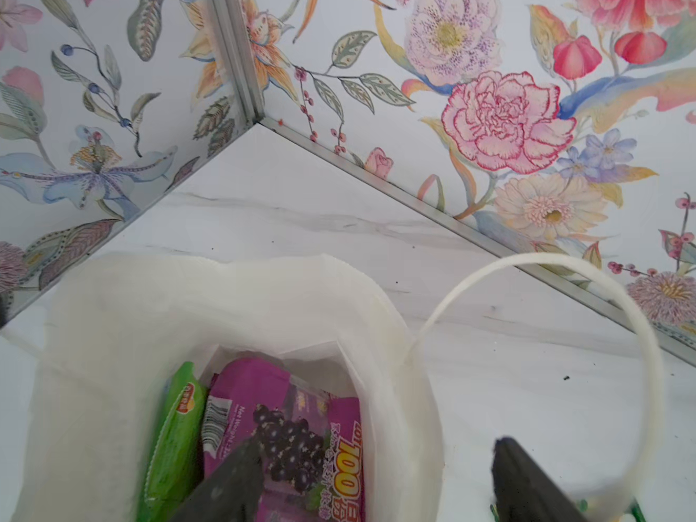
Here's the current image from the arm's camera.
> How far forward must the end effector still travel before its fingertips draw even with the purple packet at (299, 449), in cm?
roughly 13.4 centimeters
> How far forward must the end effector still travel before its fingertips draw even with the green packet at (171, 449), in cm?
roughly 10.2 centimeters
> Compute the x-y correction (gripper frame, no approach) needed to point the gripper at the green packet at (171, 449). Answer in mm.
left by 145 millimeters, then down by 134 millimeters
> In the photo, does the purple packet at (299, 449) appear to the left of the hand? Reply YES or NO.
YES
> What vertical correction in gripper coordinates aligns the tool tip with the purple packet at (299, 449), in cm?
down by 17.6 centimeters
